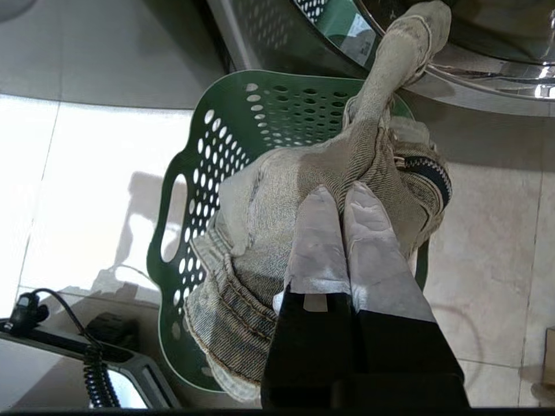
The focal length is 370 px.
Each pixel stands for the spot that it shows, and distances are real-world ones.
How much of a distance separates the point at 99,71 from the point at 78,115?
23.0 centimetres

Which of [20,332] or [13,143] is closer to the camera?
[20,332]

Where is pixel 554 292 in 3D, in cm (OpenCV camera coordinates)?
(55.1, 16.9, 69.2)

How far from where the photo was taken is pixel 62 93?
2.122ft

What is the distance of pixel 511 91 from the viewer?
35.7 centimetres

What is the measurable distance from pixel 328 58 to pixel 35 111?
0.638 metres

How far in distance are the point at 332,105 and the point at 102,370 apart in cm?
46.0

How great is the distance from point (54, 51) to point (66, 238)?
391mm

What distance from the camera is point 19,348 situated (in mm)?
534

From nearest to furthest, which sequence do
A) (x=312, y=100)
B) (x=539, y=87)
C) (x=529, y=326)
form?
1. (x=539, y=87)
2. (x=312, y=100)
3. (x=529, y=326)

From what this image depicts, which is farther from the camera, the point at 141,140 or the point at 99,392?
the point at 141,140

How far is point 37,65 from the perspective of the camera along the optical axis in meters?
0.557

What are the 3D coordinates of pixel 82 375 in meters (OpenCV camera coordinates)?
(-0.260, 0.225, 0.516)

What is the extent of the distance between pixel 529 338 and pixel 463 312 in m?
0.140

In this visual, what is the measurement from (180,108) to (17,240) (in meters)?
0.428

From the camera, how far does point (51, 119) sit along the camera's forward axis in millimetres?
785

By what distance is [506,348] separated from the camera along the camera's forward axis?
2.248ft

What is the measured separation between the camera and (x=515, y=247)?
0.706 m

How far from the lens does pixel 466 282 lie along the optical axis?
27.76 inches

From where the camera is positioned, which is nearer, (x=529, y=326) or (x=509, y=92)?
(x=509, y=92)

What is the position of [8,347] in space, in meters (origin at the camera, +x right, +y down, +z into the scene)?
(-0.366, 0.192, 0.536)

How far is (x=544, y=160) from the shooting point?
69.4 cm

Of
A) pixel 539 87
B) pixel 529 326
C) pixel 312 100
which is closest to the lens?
pixel 539 87
